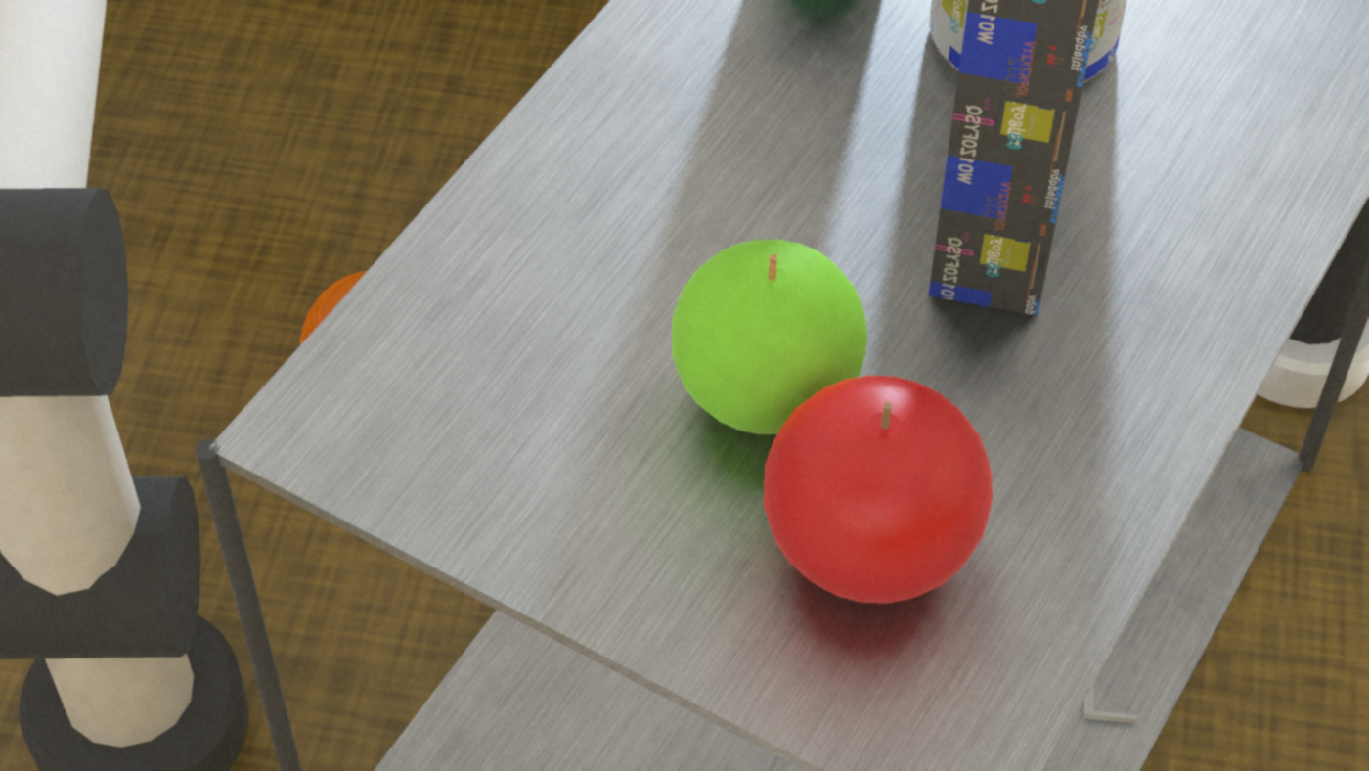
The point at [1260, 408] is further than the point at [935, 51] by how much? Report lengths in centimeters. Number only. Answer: 27.5
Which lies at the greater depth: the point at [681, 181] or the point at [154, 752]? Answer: point at [154, 752]
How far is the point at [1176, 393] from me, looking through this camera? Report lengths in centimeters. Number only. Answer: 81.0
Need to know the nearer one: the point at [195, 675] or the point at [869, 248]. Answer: point at [869, 248]
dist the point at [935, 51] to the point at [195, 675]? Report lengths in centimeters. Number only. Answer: 43.1
